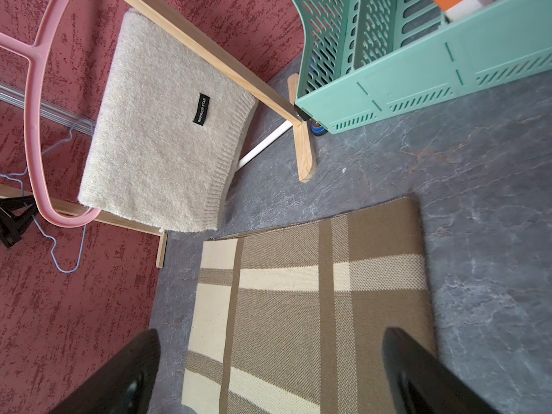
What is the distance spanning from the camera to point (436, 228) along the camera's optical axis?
245mm

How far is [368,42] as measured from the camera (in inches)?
11.23

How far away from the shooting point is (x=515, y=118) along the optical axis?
0.736 feet

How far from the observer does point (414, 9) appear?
32.3cm

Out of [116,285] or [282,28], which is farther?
[116,285]

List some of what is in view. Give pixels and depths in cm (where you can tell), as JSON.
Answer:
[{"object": "pink hanger", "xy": [29, 107]}, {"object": "beige knit cloth", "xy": [158, 136], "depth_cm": 38.3}, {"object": "thin blue wire hanger", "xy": [66, 271]}, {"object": "scarf", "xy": [315, 312], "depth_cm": 30.8}]

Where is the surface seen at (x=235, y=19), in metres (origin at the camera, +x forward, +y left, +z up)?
(0.471, 0.082, 0.343)

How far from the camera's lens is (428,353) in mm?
79

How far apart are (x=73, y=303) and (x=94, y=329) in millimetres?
89

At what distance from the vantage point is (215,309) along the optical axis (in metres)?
0.463

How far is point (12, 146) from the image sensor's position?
61.6cm

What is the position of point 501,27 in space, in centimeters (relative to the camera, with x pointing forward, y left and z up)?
(18.9, -17.0, 12.7)

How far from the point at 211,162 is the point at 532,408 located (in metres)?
0.451

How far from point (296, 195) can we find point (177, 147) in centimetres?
21.4

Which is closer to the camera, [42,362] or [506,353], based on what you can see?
[506,353]

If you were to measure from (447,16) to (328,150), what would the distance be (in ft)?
0.636

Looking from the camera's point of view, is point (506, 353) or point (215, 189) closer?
point (506, 353)

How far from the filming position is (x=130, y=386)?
7.7 centimetres
